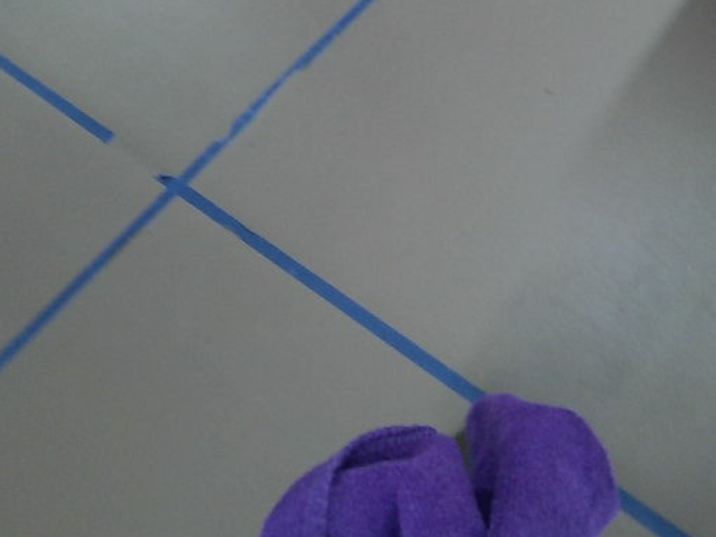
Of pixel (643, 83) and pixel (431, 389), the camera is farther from pixel (643, 83).
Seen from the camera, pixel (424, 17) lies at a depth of 50.5 cm.
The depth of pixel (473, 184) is 43.5 cm.
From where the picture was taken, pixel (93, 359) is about 41.2 cm away.
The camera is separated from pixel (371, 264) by 41.8 cm.
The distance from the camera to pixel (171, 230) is 44.6 cm.
